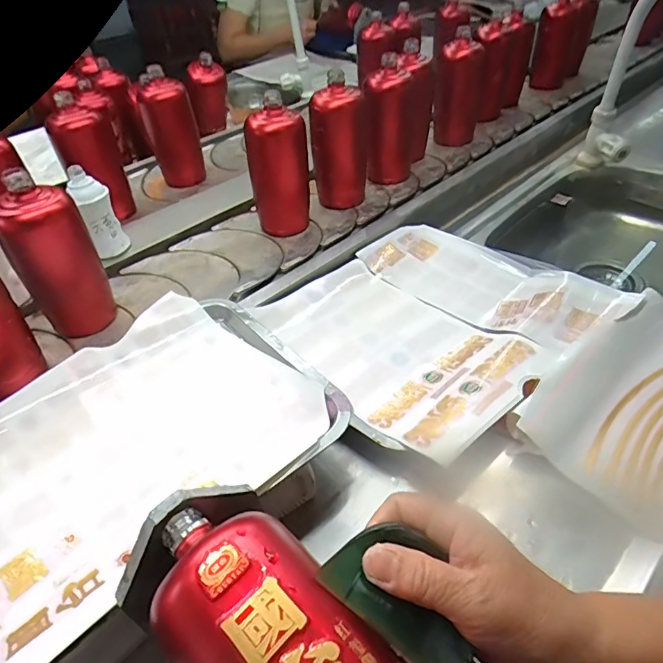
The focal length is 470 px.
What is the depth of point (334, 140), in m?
0.72
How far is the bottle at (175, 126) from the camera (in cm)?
84.5
